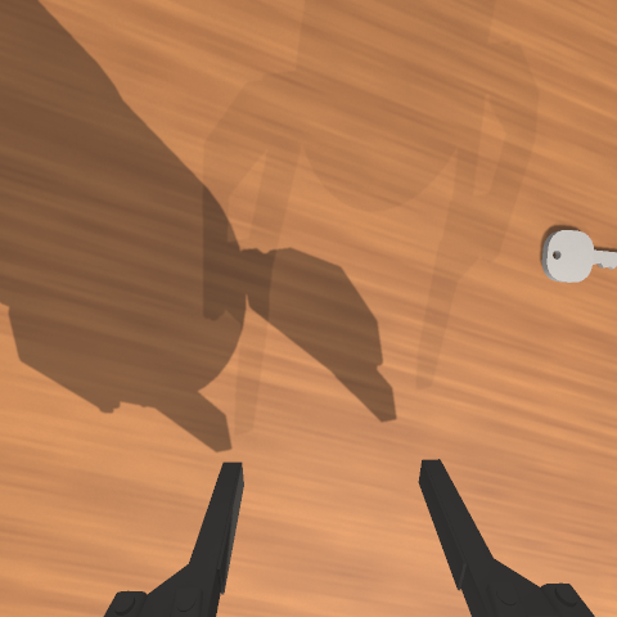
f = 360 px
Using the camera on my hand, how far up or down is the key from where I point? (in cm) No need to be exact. up by 7 centimetres
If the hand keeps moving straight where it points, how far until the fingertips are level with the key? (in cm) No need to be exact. around 5 centimetres
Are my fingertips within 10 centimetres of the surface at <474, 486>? yes
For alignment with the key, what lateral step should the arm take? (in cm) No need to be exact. right by 11 centimetres
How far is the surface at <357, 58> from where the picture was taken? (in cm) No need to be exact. around 14 centimetres
